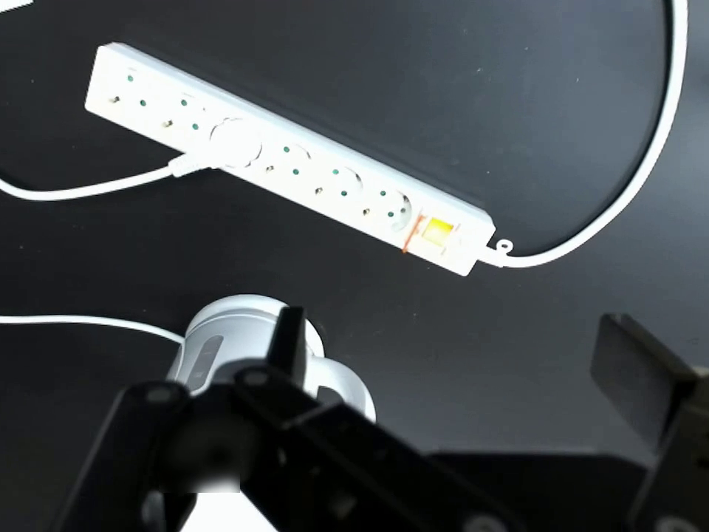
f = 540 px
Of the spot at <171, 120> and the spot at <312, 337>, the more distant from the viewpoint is the spot at <312, 337>.
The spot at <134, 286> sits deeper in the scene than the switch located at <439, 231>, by 0.071 m.
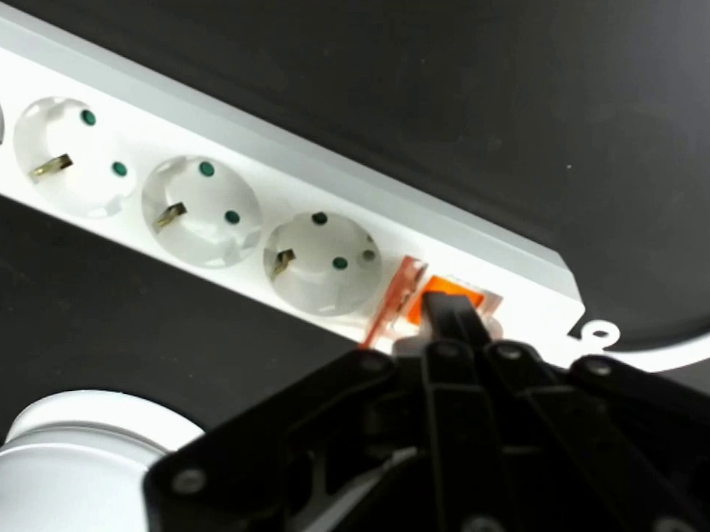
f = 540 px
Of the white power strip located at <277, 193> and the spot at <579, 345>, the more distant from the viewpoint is the spot at <579, 345>.
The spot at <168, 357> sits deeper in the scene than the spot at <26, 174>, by 0.082 m.
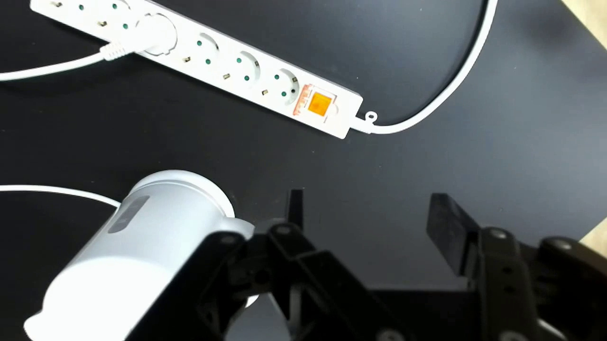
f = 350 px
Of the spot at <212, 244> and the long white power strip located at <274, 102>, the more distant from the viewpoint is the long white power strip located at <274, 102>.
